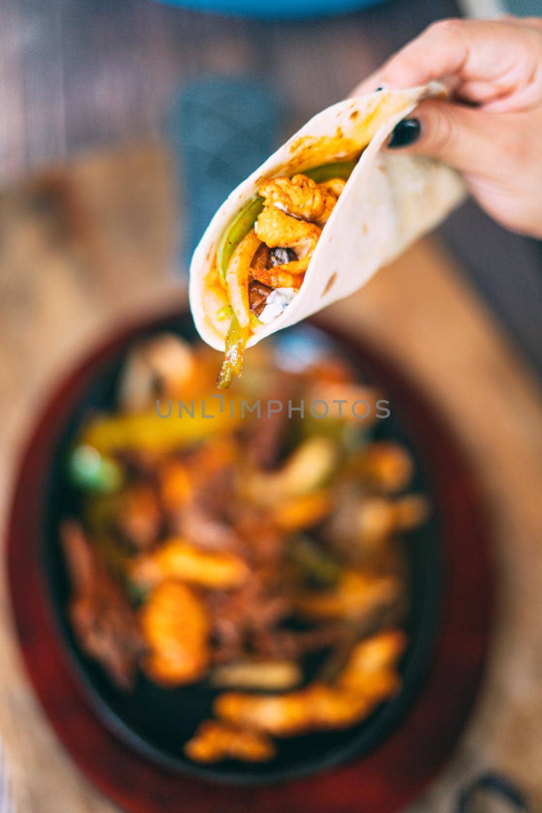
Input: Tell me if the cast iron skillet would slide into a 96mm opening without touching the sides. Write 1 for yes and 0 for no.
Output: 0
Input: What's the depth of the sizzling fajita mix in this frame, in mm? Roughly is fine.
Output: 424mm
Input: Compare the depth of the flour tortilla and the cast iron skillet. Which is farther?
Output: the cast iron skillet
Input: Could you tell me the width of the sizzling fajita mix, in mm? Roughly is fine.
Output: 184mm
